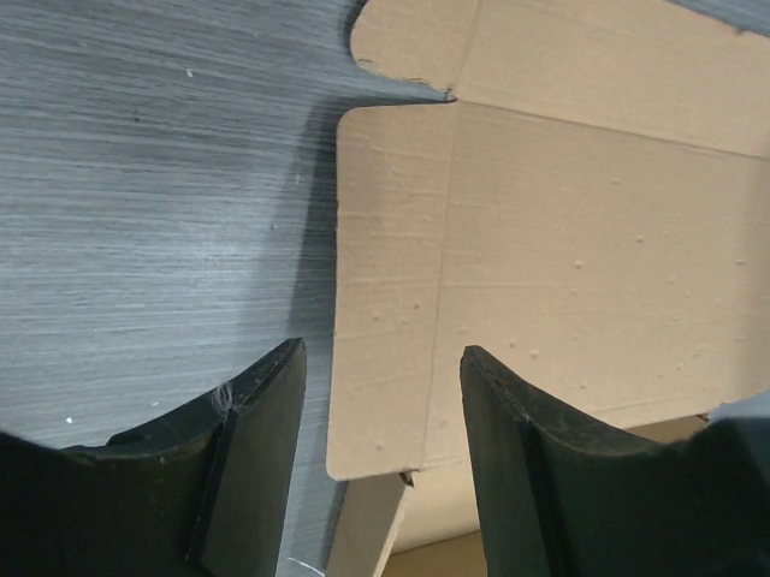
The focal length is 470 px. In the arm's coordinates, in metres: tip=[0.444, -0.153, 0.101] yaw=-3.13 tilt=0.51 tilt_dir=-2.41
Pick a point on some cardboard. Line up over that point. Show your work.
Cardboard: pixel (566, 219)
Where the gripper would land: (307, 236)
Offset right in the picture ~ 0.144 m
Offset up in the picture ~ -0.009 m (as if seen from straight overhead; perspective puts the point's pixel above the landing spot)
Picture right, in the arm's axes = (cos(yaw), sin(yaw)) = (cos(-3.13), sin(-3.13)) = (-1.000, -0.012)
Picture up, in the arm's axes = (-sin(yaw), cos(yaw)) = (0.012, -1.000)
Move = offset right * picture right + offset up * picture up = 0.144 * (-1.000, -0.012) + (-0.009) * (0.012, -1.000) = (-0.144, 0.007) m
New position = tip + move = (0.444, -0.153) + (-0.144, 0.007) = (0.300, -0.146) m
Length of the move = sqrt((-0.144)**2 + 0.007**2) = 0.144 m
Lined up before the move (within 0.02 m)? 0.144 >= 0.02, so no
